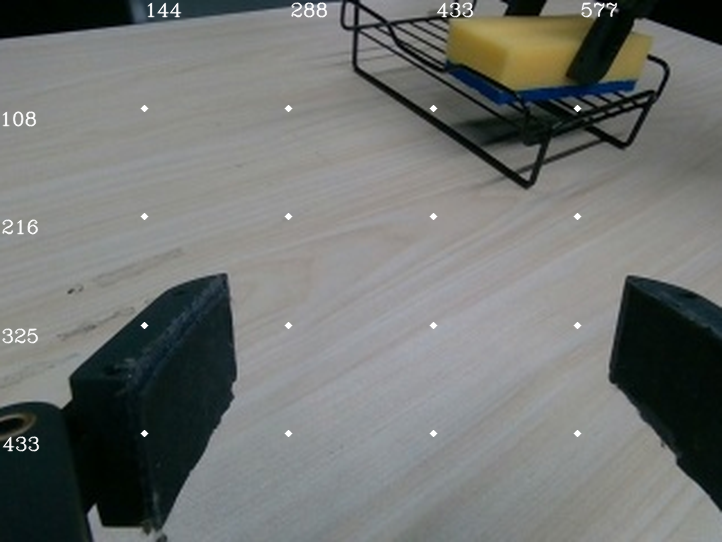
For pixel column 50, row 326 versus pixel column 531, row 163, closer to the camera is pixel column 50, row 326.
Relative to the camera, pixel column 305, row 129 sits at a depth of 0.330 m.
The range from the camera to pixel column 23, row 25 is 1.017 m.
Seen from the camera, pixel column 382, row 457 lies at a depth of 0.172 m.
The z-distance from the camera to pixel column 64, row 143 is 0.298 m.
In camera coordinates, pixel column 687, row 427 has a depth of 0.079 m.
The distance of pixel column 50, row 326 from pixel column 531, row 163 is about 0.282 m.
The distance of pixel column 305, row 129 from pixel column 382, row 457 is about 0.230 m.
